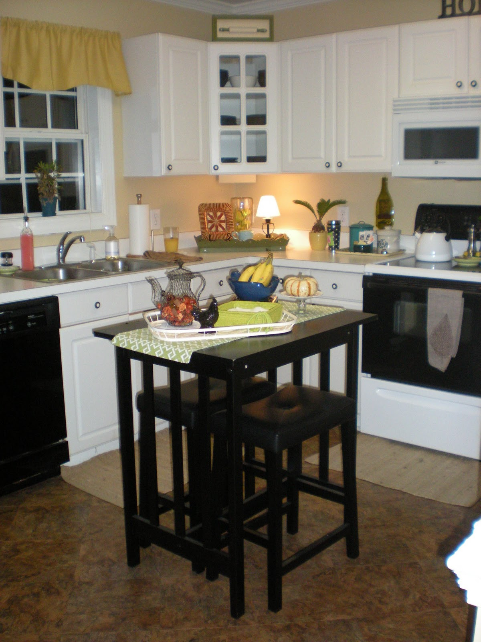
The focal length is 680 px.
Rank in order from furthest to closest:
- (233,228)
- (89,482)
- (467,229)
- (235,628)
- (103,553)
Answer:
(233,228)
(467,229)
(89,482)
(103,553)
(235,628)

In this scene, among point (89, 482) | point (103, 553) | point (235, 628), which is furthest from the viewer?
point (89, 482)

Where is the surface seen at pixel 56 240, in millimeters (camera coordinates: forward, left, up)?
(3652, 988, 430)

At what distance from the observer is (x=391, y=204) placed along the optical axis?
3.95 m

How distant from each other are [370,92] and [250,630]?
275 centimetres

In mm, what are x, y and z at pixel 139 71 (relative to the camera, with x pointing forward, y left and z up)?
(3732, 554, 1369)

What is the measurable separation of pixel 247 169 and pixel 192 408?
223cm

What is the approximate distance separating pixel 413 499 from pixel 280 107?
7.68 ft

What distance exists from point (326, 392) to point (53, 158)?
2228 millimetres

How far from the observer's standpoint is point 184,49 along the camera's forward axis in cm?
373

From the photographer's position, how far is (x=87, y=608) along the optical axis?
2158 mm

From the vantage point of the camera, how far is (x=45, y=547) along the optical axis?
2.52m

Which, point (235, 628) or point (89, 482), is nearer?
point (235, 628)

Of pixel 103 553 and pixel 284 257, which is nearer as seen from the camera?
pixel 103 553

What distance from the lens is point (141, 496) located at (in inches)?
92.0

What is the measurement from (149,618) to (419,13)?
332cm

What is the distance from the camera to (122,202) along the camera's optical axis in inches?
157

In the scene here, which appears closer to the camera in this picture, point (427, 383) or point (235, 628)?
point (235, 628)

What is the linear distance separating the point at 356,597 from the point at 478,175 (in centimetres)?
211

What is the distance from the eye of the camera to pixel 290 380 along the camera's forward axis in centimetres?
386

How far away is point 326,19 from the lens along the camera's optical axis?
4086 mm

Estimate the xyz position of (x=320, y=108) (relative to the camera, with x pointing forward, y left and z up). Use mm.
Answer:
(3811, -449, 1191)

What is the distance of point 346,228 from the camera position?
4180 mm
